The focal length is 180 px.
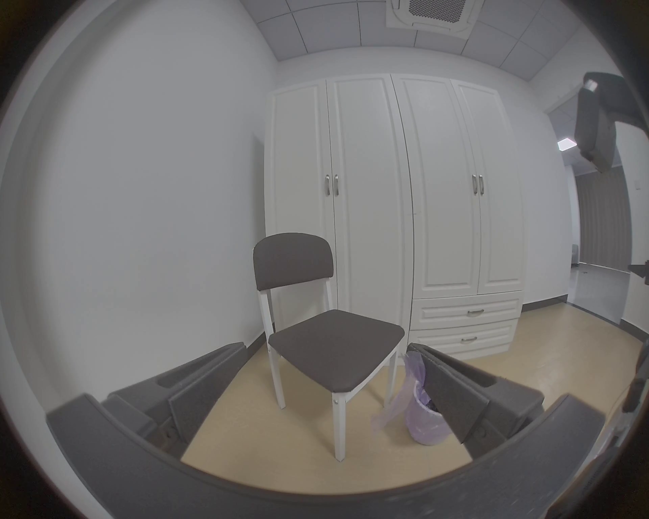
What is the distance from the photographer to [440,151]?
727mm

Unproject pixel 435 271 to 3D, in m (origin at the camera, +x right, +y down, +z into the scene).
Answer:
(0.581, 0.055, 0.818)

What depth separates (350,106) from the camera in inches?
30.81

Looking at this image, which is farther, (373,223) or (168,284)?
(373,223)

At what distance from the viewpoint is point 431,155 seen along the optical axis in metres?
0.742

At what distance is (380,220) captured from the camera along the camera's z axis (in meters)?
0.843

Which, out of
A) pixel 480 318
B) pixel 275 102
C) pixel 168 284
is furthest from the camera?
pixel 275 102

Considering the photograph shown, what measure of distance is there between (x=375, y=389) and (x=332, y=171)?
3.823 ft

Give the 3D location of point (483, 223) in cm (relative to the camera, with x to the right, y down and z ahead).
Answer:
(85.6, -20.1, 72.9)

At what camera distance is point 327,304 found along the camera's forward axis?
852 millimetres

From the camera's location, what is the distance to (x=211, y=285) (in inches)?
31.90

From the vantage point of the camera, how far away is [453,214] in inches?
30.00

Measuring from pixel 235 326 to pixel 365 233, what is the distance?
3.055 ft

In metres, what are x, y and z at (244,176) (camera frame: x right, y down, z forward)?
(-0.547, -0.574, 1.070)

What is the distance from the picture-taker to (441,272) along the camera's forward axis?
812 millimetres

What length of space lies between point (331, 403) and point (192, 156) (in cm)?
137.2

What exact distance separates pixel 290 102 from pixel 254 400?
1.692 m

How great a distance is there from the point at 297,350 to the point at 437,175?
1009mm

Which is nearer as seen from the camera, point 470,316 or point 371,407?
point 371,407

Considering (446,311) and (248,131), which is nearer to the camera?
(446,311)

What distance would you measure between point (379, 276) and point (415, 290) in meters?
0.212

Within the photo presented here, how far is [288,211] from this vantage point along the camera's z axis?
0.927m

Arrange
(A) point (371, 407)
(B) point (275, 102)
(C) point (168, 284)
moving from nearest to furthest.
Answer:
1. (C) point (168, 284)
2. (A) point (371, 407)
3. (B) point (275, 102)
